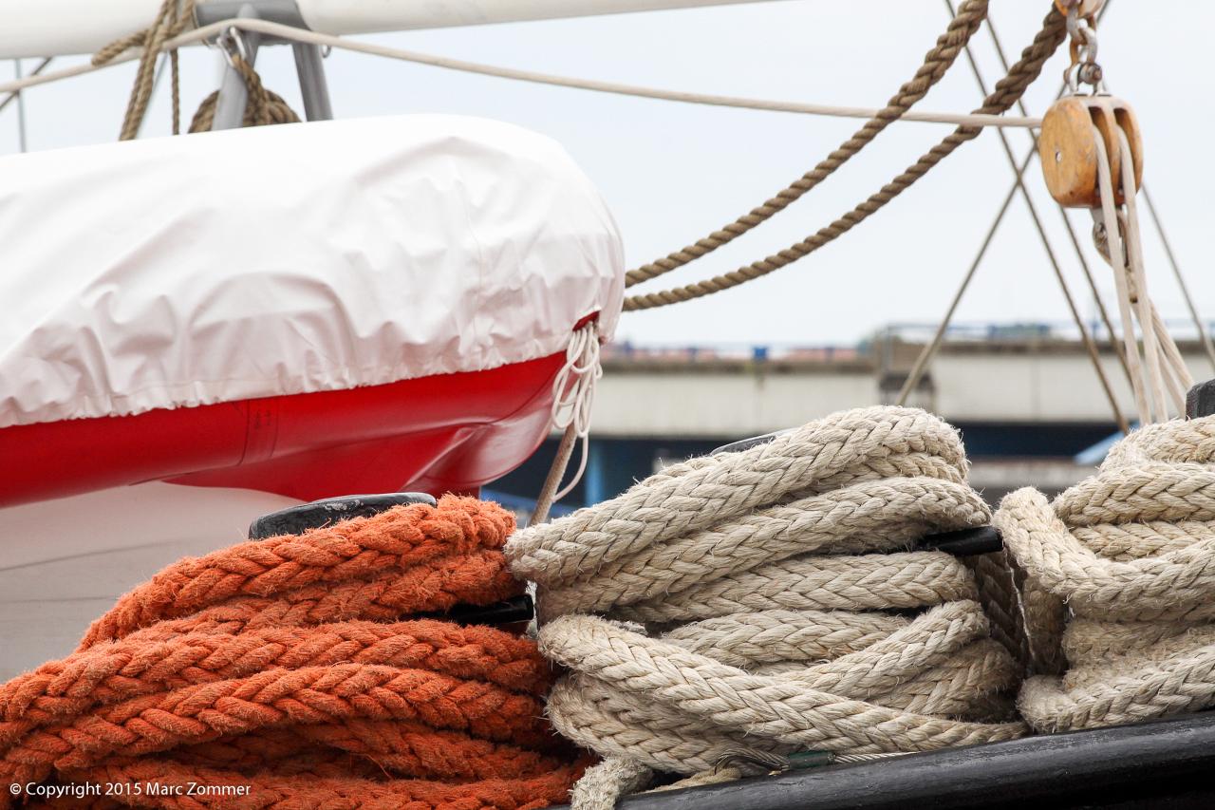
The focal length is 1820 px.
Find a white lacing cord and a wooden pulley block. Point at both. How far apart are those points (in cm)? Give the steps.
White lacing cord: pixel (571, 414), depth ~ 328.5 cm
Wooden pulley block: pixel (1081, 147), depth ~ 290.0 cm
Difference across the image ~ 92.6 cm
Depth difference = 328.5 - 290.0 = 38.5 cm
Straight-line distance = sqrt(difference across the image**2 + depth difference**2) = sqrt(92.6**2 + 38.5**2) = 100.3 cm
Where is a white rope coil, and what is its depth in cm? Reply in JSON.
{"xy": [772, 605], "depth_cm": 227.0}
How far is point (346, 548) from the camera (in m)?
2.26
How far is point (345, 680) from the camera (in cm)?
219.8
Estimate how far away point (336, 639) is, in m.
2.24
